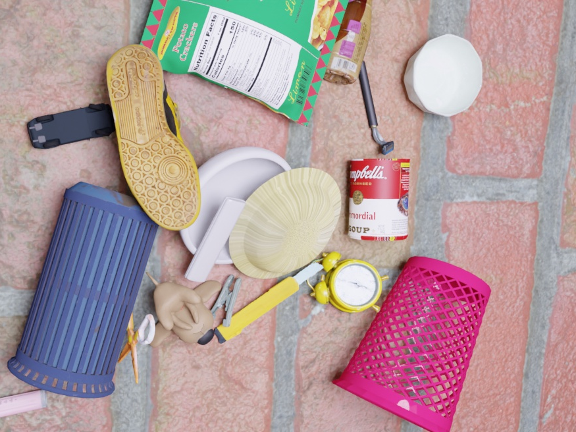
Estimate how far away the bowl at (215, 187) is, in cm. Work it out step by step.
Edges: (259, 147), (193, 254)
Actual size across the view ≈ 17.4 cm
Size in the image = √((259 - 193)² + (254 - 147)²) = 126 px
Focal length ≈ 600 px
Distance = focal length × actual size / size in the image = 600 × 17.4 / 126 = 82.9 cm
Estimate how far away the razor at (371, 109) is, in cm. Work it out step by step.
Edges: (360, 67), (390, 152)
Actual size across the view ≈ 13.6 cm
Size in the image = √((390 - 360)² + (152 - 67)²) = 90 px
Distance = focal length × actual size / size in the image = 600 × 13.6 / 90 = 90.7 cm
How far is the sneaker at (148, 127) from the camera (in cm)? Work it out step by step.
Edges: (118, 49), (181, 230)
Actual size across the view ≈ 24.4 cm
Size in the image = √((181 - 118)² + (230 - 49)²) = 192 px
Distance = focal length × actual size / size in the image = 600 × 24.4 / 192 = 76.2 cm
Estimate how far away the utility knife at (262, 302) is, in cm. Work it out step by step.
Edges: (217, 338), (319, 262)
Actual size across the view ≈ 18.9 cm
Size in the image = √((319 - 217)² + (338 - 262)²) = 127 px
Distance = focal length × actual size / size in the image = 600 × 18.9 / 127 = 89.3 cm
